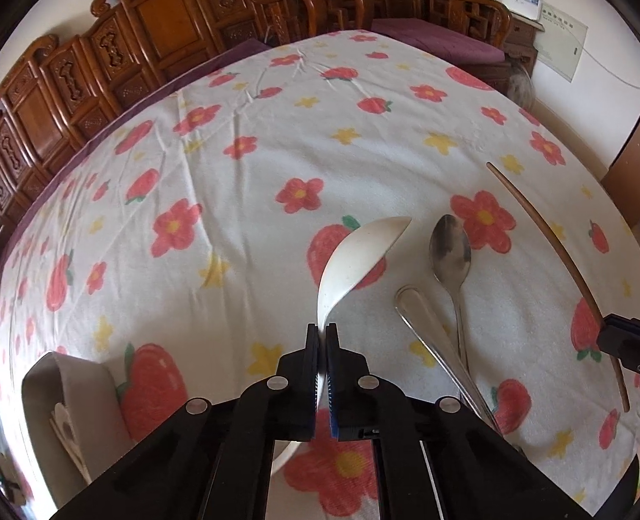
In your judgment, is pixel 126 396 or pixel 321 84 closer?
pixel 126 396

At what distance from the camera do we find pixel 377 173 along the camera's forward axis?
7.39 inches

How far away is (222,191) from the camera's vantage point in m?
0.202

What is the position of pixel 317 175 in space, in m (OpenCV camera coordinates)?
(-0.002, -0.065, 0.194)

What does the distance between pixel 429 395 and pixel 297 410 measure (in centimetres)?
8.6

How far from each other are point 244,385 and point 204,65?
1023 millimetres

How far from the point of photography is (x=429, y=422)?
6.3cm

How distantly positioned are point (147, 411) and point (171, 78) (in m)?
1.108

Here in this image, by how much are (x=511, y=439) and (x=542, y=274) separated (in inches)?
4.49

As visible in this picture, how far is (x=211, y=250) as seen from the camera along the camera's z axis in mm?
177

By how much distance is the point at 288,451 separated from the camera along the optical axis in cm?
11.3

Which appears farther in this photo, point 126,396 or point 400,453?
point 126,396

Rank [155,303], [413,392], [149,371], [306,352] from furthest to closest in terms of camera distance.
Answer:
[155,303] > [149,371] > [413,392] > [306,352]

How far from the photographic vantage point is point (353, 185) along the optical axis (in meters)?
0.185

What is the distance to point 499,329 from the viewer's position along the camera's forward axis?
12.6 cm

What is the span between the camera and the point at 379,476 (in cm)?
4.5

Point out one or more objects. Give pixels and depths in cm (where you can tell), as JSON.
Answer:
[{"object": "white spoon", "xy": [356, 258], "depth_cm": 12.4}, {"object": "grey holder", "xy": [69, 393]}]

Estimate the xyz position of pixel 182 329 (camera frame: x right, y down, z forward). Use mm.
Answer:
(-92, 46, 153)
